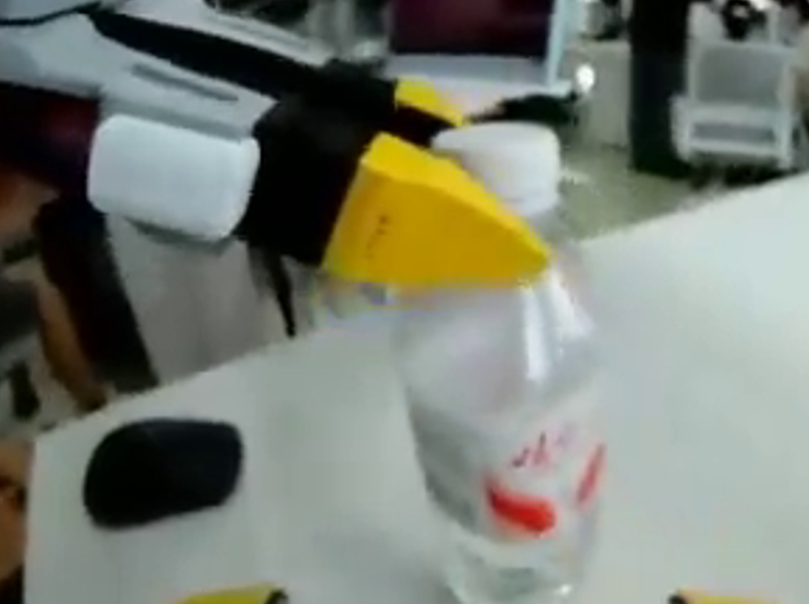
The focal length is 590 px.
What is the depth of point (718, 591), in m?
0.209
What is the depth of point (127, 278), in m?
1.494
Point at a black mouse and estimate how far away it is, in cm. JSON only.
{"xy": [155, 468], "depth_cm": 27.9}
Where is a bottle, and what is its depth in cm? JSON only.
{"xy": [499, 362], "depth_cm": 15.0}
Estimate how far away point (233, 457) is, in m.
0.292
